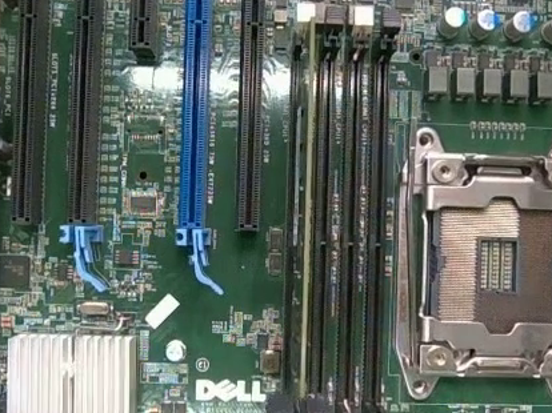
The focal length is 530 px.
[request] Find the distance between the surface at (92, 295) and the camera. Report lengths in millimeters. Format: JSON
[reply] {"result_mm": 194}
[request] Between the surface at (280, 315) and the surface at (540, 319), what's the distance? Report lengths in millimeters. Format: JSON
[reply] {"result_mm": 99}
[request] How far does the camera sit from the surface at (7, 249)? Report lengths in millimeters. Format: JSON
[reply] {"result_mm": 193}
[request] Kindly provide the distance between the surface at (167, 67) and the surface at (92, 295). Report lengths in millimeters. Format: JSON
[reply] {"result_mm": 90}
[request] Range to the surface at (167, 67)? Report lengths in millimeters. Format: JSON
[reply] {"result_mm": 200}
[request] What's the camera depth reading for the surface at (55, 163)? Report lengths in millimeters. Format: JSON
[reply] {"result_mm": 196}
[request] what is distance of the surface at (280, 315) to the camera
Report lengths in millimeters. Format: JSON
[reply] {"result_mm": 197}
